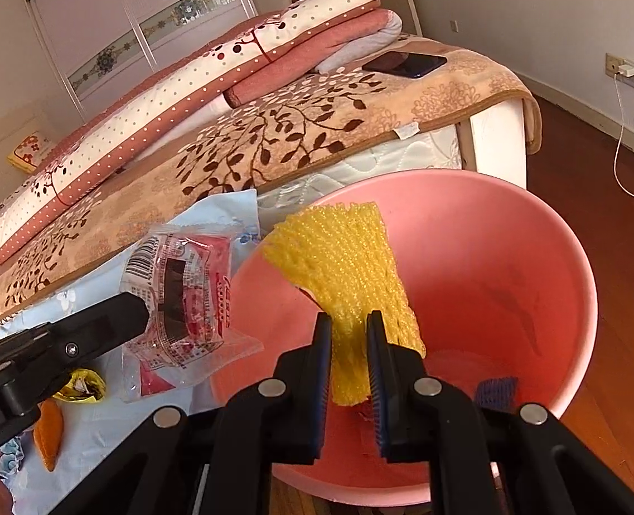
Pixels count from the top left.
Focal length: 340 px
The spot at 185,359 and the spot at 207,33: which one is nearer to the camera?
The spot at 185,359, by the look of it.

What distance separates the spot at 170,52 from the camera?
Roughly 211.5 centimetres from the viewpoint.

Estimate the distance between the camera and the spot at 541,313.
Somewhere near 20.3 centimetres.

What's the range from the camera to the spot at 538,184?
Depth: 86.1 centimetres.

So how far away from us is the spot at 306,368 in this picture?
The camera is 9.1 centimetres from the spot at 306,368.

Tell me how far into the scene the spot at 145,223 sits, measured from the camera.
Estimated at 49.1 centimetres.

